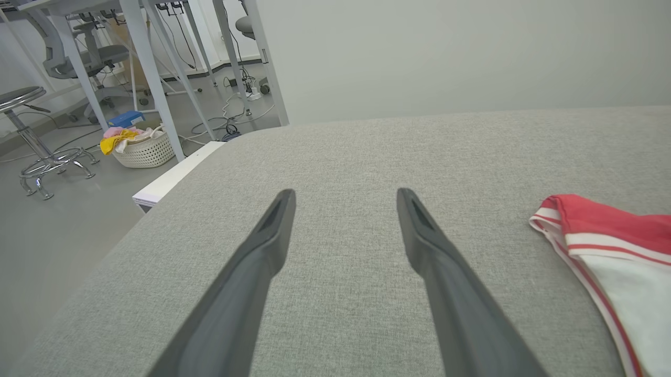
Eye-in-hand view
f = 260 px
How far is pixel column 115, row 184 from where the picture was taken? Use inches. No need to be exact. Approximately 48 inches.
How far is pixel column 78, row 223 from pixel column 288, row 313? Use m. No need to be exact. Approximately 1.35 metres.
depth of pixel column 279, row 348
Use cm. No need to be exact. Approximately 18 centimetres.
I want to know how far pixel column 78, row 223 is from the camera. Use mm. Approximately 1027 millimetres.
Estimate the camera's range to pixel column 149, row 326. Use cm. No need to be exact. Approximately 20 centimetres.
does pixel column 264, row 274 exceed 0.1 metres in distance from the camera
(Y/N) N.
